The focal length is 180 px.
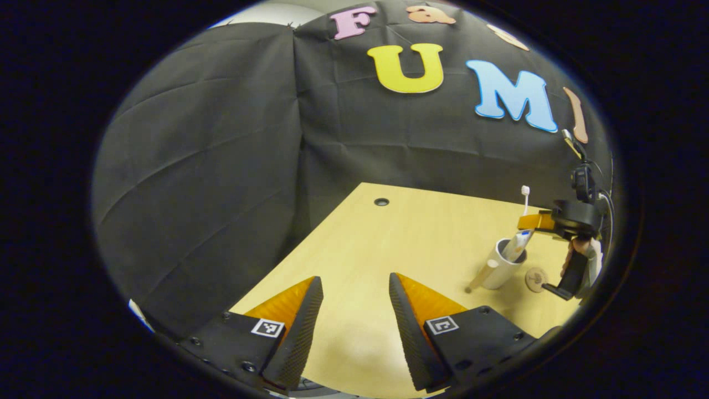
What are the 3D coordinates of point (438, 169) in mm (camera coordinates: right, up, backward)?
(386, 172, -741)

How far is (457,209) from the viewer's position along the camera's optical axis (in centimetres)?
60.3

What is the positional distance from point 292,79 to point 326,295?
1196mm

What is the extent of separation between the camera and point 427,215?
0.592 metres

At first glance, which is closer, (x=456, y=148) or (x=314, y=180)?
(x=456, y=148)

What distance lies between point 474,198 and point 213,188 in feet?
3.762

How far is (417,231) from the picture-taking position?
0.518 metres

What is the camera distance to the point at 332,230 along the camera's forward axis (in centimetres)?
55.4

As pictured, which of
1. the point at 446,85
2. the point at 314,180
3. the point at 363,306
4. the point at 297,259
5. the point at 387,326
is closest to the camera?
the point at 387,326

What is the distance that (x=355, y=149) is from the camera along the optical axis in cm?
89.0

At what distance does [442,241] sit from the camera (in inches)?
18.26

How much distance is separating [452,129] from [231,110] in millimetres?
976

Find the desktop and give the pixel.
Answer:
[410,238]

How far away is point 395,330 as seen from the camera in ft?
0.802

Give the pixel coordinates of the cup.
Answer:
[501,266]

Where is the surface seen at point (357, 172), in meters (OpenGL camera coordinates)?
(0.016, 0.189, -0.949)

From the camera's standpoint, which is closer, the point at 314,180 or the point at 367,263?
the point at 367,263

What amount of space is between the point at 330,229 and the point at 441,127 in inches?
26.15

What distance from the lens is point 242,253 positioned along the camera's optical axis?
74.3 centimetres
